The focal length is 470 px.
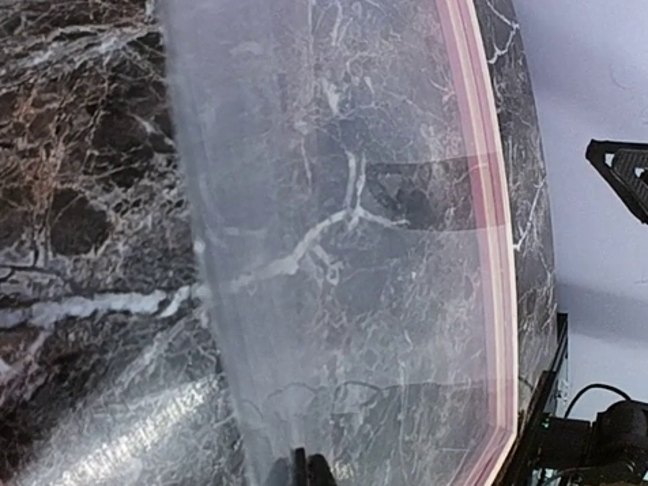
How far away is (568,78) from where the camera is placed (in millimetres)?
499

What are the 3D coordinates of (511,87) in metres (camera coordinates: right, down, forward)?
(0.176, -0.142, 0.396)

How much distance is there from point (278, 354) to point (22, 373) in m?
0.085

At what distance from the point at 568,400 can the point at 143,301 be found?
2.482 ft

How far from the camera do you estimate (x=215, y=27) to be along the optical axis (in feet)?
0.434

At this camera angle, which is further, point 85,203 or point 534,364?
point 534,364

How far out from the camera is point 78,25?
98mm

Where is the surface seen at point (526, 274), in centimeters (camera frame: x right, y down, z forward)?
(19.3, 3.0, 41.7)

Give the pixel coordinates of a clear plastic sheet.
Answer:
[324,240]

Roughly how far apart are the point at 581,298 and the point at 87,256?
661 mm

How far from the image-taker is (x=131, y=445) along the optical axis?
11.2 cm

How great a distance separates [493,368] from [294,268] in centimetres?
23.5

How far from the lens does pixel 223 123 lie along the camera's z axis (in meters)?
0.136

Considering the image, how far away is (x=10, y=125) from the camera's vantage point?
0.087 m

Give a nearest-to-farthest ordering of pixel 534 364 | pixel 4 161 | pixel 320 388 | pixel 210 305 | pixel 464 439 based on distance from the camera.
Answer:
pixel 4 161 → pixel 210 305 → pixel 320 388 → pixel 464 439 → pixel 534 364

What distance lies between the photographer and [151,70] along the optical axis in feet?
0.383

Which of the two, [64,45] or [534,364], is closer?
[64,45]

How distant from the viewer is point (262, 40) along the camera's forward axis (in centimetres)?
14.7
